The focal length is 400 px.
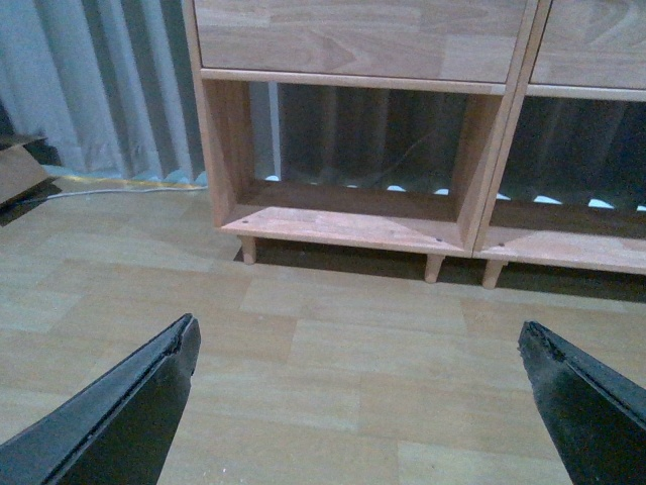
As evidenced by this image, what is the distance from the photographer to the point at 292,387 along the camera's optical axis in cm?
72.1

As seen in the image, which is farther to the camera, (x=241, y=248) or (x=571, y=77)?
(x=241, y=248)

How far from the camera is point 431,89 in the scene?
2.330 ft

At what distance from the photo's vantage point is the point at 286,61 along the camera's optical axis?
716 mm

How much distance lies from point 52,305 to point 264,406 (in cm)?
55.6

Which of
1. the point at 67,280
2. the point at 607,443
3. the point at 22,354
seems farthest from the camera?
the point at 67,280

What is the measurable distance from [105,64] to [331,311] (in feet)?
2.753

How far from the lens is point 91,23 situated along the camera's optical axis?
0.983 metres

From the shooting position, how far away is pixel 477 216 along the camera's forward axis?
0.831 meters

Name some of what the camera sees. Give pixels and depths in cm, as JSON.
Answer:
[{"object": "floor", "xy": [304, 435], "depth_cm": 64.3}]

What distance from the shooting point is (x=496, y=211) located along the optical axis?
0.969 metres

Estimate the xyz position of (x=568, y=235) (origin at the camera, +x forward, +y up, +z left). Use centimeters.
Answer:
(91.6, 2.7, -56.5)

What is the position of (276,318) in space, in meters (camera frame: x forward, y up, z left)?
(0.873, -0.153, 0.100)

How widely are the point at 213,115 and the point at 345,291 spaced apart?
487 millimetres

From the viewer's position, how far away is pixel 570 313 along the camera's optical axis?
2.919ft

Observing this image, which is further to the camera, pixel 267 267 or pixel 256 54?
pixel 267 267

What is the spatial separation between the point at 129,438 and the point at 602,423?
0.088 meters

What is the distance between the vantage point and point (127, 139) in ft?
3.561
